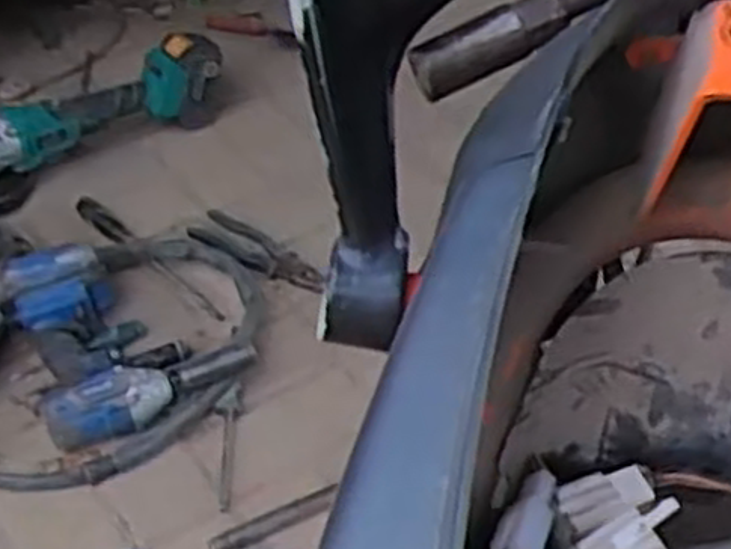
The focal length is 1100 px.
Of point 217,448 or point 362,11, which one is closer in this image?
point 362,11

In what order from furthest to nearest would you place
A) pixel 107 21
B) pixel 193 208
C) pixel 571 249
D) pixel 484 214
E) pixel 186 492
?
pixel 107 21, pixel 193 208, pixel 186 492, pixel 571 249, pixel 484 214

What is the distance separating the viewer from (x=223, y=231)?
1357 millimetres

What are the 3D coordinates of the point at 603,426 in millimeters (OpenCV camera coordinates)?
(75, 48, 343)

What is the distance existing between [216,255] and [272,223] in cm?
9.3

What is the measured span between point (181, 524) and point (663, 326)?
2.612 feet

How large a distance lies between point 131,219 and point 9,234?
14.2cm

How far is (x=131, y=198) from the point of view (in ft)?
4.533

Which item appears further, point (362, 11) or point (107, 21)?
point (107, 21)

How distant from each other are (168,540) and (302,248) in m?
0.433

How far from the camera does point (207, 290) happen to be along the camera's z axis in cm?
128.4

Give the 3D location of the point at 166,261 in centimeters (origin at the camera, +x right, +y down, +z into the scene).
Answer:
(-23.3, -1.5, 130.5)

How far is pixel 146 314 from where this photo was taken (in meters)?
1.259

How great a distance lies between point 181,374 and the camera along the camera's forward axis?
3.723 feet

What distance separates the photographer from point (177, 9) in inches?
72.92

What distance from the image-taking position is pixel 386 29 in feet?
1.015

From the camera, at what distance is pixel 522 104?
0.308 m

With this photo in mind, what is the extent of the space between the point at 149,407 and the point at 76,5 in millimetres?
876

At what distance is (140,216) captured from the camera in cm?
136.3

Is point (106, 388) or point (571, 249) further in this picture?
point (106, 388)

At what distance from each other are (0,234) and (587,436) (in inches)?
42.32

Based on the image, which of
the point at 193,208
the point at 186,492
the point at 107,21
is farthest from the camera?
the point at 107,21

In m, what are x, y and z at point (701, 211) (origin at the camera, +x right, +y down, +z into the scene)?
(0.108, -0.020, 0.352)
